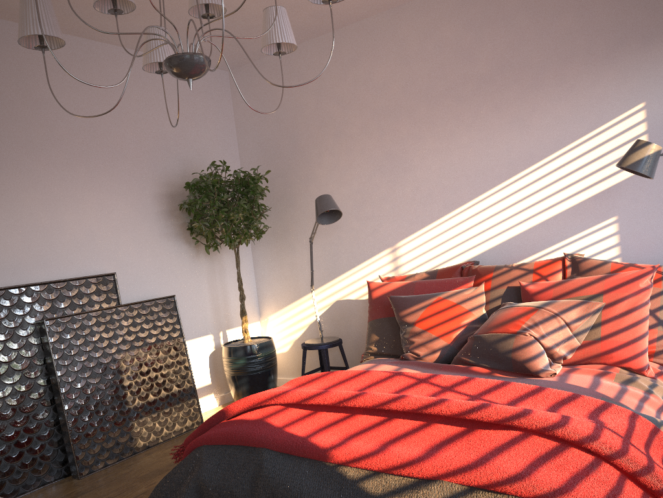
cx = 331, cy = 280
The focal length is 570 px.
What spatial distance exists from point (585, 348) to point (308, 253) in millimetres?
2577

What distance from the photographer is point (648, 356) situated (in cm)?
300

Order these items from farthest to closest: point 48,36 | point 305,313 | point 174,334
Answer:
1. point 305,313
2. point 174,334
3. point 48,36

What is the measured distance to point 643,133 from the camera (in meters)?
3.38

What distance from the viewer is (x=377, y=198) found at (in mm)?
4475

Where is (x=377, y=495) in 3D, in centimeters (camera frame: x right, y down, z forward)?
(16, 75, 200)

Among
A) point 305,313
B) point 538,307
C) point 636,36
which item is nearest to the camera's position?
point 538,307

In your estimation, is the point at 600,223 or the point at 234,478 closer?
the point at 234,478

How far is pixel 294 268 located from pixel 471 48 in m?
2.26

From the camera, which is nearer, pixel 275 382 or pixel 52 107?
pixel 52 107

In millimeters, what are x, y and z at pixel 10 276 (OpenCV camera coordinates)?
(-2004, -25, 3574)

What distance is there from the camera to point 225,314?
16.5 ft

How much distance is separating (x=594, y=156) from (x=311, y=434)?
2514 mm

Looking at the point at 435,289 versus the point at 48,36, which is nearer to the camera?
the point at 48,36

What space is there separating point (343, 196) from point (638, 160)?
229cm

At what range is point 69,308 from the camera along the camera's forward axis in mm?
3780

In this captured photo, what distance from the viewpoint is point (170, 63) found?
2.03m

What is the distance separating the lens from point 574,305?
2.97 meters

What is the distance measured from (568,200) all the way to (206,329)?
2.97 metres

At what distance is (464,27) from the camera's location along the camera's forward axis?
391 cm

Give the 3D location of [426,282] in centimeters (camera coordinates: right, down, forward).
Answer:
(63, 1, 380)

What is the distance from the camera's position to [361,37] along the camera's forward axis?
4.38 m

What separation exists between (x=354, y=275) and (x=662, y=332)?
231cm
